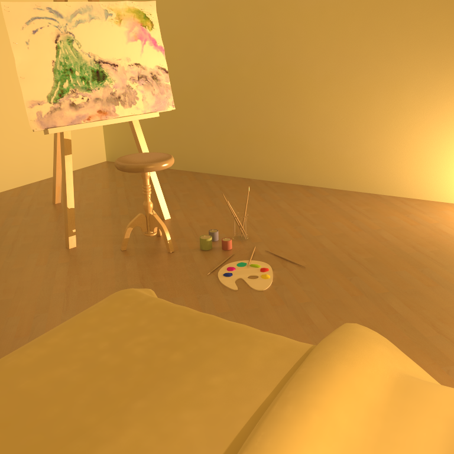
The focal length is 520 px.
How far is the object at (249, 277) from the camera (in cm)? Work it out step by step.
Endpoints: (218, 275), (273, 275)
Actual size ≈ 29.3 cm
Size in pixels = 273 − 218 = 55 px
Distance = focal length × actual size ÷ size in pixels = 520 × 29.3 ÷ 55 = 277.0 cm
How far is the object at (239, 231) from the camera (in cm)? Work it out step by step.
Endpoints: (242, 218), (243, 240)
Actual size ≈ 13.6 cm
Size in pixels = √((243 − 242)² + (240 − 218)²) = 22 px
Distance = focal length × actual size ÷ size in pixels = 520 × 13.6 ÷ 22 = 321.5 cm
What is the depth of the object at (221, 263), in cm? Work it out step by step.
Endpoints: (207, 275), (233, 254)
Actual size ≈ 18.5 cm
Size in pixels = √((233 − 207)² + (275 − 254)²) = 33 px
Distance = focal length × actual size ÷ size in pixels = 520 × 18.5 ÷ 33 = 291.5 cm
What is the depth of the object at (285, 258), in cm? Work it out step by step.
Endpoints: (265, 250), (305, 267)
Actual size ≈ 24.0 cm
Size in pixels = √((305 − 265)² + (267 − 250)²) = 43 px
Distance = focal length × actual size ÷ size in pixels = 520 × 24.0 ÷ 43 = 290.2 cm
